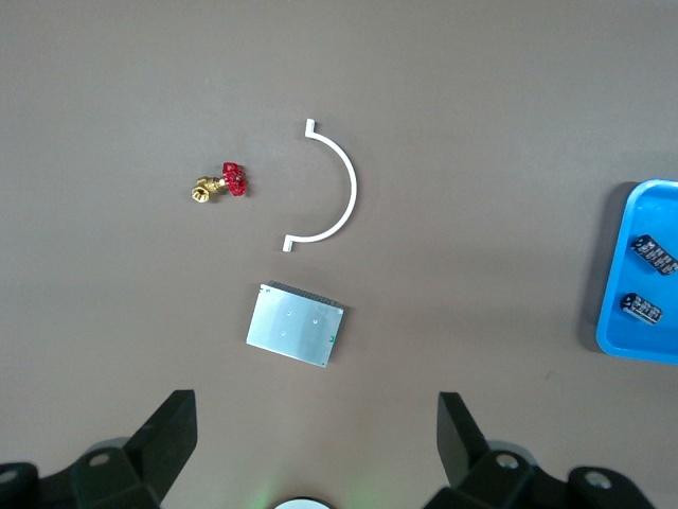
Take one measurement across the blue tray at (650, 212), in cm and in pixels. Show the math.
Physical span ≈ 25.2 cm
Opposite edges: (637, 187), (637, 358)
Apparent span = 358 − 187 = 171 px
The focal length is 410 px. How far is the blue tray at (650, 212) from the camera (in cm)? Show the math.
Depth = focal length × physical span / apparent span = 410 × 25.2 / 171 = 60.4 cm
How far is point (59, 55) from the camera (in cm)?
61.9
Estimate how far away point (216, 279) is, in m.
0.659
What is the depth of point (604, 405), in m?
0.652
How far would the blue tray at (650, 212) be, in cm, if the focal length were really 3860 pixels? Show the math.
Depth = focal length × physical span / apparent span = 3860 × 25.2 / 171 = 568.8 cm
